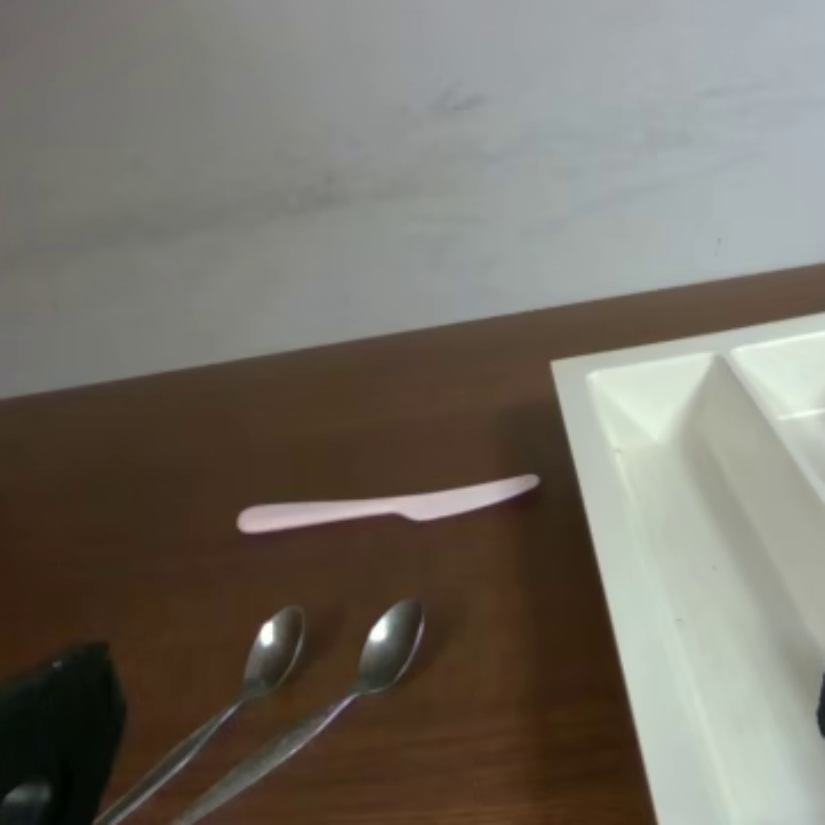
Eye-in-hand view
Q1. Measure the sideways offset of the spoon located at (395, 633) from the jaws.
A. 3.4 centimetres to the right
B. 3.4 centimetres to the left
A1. B.

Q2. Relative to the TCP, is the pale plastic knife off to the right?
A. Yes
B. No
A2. B.

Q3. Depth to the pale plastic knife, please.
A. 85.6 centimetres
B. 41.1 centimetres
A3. B.

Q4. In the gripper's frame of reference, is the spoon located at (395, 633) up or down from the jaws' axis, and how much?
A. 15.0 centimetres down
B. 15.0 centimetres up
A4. A.

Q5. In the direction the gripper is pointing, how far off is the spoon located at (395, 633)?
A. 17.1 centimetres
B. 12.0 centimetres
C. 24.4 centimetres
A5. A.

